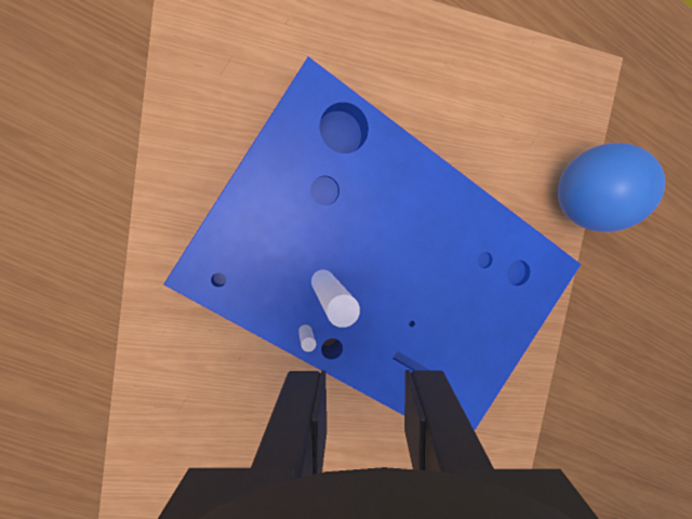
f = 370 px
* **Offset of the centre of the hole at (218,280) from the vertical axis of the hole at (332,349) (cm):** 7.8 cm
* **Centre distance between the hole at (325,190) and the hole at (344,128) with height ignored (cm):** 3.7 cm
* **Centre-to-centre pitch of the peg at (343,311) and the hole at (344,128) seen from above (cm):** 8.9 cm
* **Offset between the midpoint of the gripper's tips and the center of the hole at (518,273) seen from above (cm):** 12.8 cm
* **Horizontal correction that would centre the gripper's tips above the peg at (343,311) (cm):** 2.7 cm
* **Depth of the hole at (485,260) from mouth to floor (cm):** 0.4 cm
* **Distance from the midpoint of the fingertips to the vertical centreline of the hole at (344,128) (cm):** 11.4 cm
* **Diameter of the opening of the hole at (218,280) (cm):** 0.8 cm
